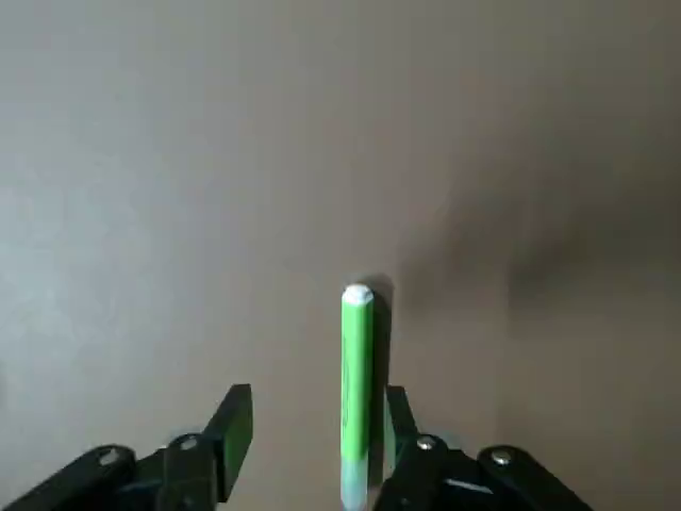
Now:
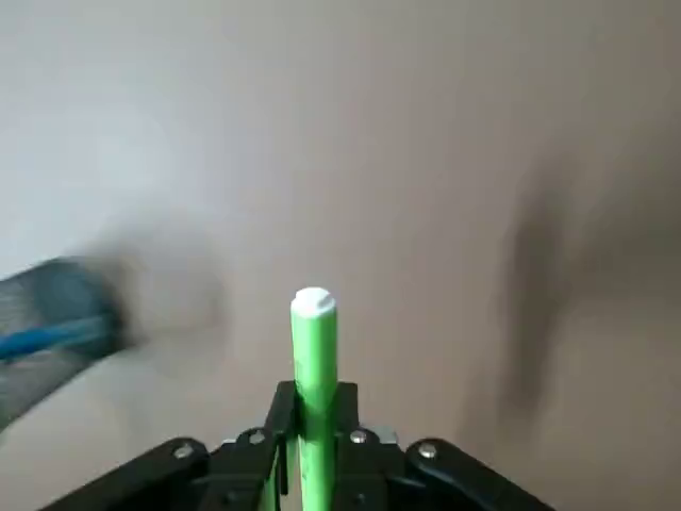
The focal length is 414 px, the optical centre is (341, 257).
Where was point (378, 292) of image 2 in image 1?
[132, 283]
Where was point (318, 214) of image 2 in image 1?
[51, 215]
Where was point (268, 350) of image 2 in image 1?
[49, 375]
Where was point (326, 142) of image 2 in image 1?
[34, 140]
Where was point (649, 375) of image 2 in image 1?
[395, 306]
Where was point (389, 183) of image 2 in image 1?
[106, 169]
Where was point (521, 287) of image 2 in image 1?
[257, 246]
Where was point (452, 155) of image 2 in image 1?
[152, 130]
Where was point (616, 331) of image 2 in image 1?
[352, 270]
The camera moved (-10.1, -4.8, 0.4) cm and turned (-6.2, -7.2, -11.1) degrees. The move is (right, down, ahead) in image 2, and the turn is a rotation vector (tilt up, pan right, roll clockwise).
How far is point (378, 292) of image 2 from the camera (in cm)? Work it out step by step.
Match in image 1: (132, 283)
Lens distortion: small
Without the rotation = (132, 283) rotated by (6.2, 7.2, 11.1) degrees = (196, 204)
Shift in x = 196 - 378 = -182 px
Pixels from centre = 196 - 341 = -145 px
Depth = (focal length × move right - pixels from centre × move ahead) / shift = (414 × (-10.1) - (-145) × 0.4) / (-182) = (-4181.4 - (-58)) / (-182) = -4123.4 / (-182) = 22.7 cm
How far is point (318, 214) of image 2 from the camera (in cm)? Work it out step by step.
Match in image 1: (51, 215)
Lens distortion: small
Without the rotation = (51, 215) rotated by (6.2, 7.2, 11.1) degrees = (133, 126)
Shift in x = 133 - 318 = -185 px
Pixels from centre = 133 - 341 = -208 px
Depth = (focal length × move right - pixels from centre × move ahead) / shift = (414 × (-10.1) - (-208) × 0.4) / (-185) = (-4181.4 - (-83.2)) / (-185) = -4098.2 / (-185) = 22.2 cm
